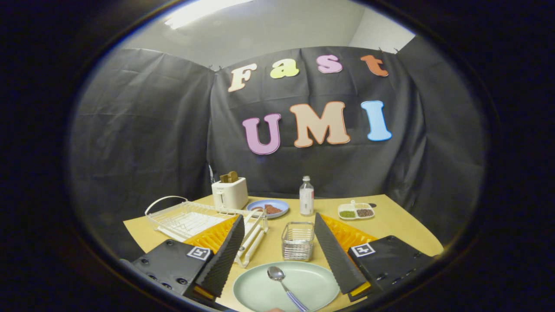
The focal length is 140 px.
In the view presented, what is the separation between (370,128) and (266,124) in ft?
2.284

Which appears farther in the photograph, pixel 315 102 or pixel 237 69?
pixel 237 69

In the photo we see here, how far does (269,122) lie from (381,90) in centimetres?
85.9

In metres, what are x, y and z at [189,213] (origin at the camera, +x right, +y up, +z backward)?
(-0.429, -0.282, -0.526)

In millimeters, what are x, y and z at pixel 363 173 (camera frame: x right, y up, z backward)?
(493, -81, -746)

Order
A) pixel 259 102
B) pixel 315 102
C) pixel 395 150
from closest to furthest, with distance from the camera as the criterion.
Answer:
pixel 395 150 → pixel 315 102 → pixel 259 102

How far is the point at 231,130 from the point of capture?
3.432 ft

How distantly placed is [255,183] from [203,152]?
52.2 cm

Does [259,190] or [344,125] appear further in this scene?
[259,190]

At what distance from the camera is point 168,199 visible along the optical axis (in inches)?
27.45

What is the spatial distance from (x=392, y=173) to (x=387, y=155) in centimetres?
13.2

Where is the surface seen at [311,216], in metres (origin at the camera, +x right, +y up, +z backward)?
(0.132, -0.265, -0.544)

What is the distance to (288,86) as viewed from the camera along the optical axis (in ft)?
2.937

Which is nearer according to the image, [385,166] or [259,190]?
[385,166]

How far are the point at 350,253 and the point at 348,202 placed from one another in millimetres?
685

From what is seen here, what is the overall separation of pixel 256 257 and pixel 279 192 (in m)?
0.663

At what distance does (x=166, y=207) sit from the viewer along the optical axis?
0.664 m

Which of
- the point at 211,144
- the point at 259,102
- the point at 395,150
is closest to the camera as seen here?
the point at 395,150

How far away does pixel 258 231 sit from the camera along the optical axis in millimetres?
445

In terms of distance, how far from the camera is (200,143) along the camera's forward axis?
1.014 m

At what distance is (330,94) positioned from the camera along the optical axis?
2.634 ft

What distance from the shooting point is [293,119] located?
2.922 ft

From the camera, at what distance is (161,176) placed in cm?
68.1
